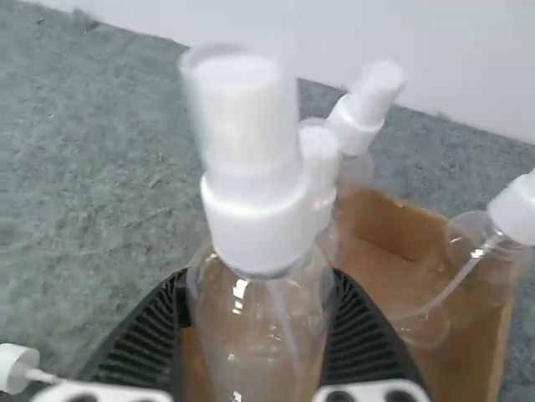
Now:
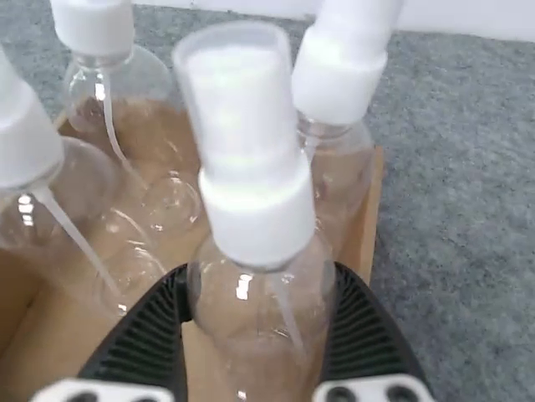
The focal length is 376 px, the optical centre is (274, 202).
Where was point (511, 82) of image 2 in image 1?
out of view
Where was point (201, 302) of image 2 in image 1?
moved
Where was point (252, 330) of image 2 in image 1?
moved
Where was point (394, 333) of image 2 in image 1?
on the gripper
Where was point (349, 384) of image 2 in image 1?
on the gripper
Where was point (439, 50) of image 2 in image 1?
out of view
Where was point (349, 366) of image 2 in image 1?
on the gripper
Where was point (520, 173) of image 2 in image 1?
out of view
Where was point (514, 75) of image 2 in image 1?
out of view
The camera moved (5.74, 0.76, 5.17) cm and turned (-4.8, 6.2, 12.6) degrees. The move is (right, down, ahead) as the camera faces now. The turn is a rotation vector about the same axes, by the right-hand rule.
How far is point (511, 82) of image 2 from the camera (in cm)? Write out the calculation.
Same point in image 1: out of view, so can't triangulate
Depth: about 33.1 cm
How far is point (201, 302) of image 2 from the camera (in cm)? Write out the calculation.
Same point in image 1: it moved, so can't triangulate
Depth: about 11.2 cm
